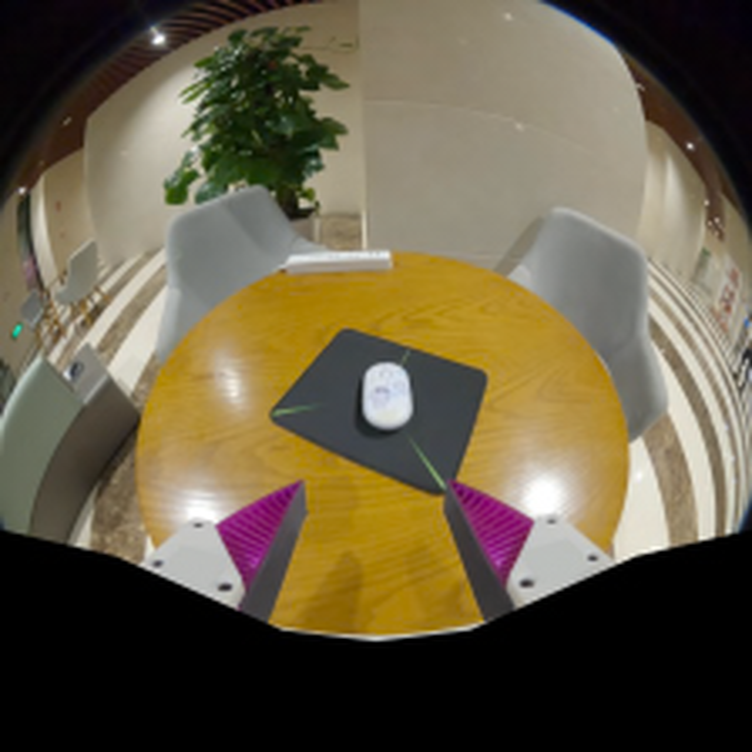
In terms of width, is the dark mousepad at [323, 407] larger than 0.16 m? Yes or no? Yes.
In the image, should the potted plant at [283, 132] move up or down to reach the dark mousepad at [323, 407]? Down.
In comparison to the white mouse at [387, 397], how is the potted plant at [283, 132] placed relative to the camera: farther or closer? Farther.
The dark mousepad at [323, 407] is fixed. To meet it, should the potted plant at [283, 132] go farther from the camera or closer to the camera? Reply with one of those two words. Closer.
